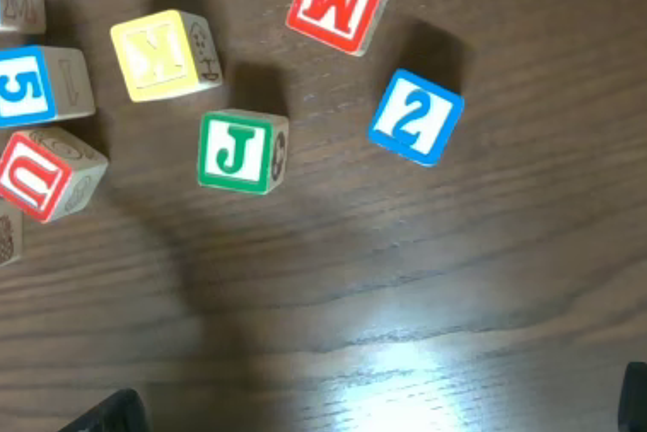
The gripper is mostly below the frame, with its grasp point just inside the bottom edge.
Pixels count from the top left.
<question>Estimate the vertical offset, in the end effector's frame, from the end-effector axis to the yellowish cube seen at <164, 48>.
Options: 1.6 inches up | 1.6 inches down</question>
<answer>1.6 inches up</answer>
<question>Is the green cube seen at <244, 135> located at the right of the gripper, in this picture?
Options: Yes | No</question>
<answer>No</answer>
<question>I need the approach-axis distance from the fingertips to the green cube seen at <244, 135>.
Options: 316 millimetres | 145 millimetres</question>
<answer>145 millimetres</answer>
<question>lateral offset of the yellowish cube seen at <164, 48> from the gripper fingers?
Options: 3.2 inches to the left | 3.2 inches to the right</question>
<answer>3.2 inches to the left</answer>
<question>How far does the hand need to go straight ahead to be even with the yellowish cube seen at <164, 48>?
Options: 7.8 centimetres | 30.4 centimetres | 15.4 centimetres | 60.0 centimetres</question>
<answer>15.4 centimetres</answer>
